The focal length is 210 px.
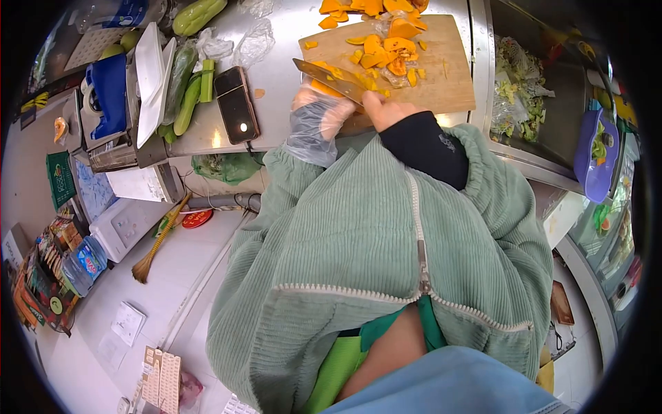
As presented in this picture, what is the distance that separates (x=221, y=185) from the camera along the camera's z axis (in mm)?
1596

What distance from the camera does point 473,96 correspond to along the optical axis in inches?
11.30

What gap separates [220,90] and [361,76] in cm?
39.9

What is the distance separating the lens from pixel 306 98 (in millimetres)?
253

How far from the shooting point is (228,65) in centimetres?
33.5

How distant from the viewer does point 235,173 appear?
1252 mm

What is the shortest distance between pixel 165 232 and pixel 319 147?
5.531ft

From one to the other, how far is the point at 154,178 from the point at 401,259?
0.650 m

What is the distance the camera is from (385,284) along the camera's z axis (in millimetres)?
152

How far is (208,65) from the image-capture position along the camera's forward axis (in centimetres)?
31.6

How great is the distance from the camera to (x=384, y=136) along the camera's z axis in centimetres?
25.6

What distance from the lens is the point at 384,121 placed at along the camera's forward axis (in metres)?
0.235

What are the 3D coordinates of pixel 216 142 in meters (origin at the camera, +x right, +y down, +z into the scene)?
(-0.251, -0.154, 0.431)

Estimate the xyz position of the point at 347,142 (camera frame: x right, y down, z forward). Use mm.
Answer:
(40, -114, 352)

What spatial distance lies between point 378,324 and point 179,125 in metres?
0.541

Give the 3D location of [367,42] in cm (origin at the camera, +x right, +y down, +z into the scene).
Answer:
(7.3, -28.0, 27.1)

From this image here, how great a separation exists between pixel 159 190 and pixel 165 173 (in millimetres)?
64

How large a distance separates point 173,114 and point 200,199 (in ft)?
4.958
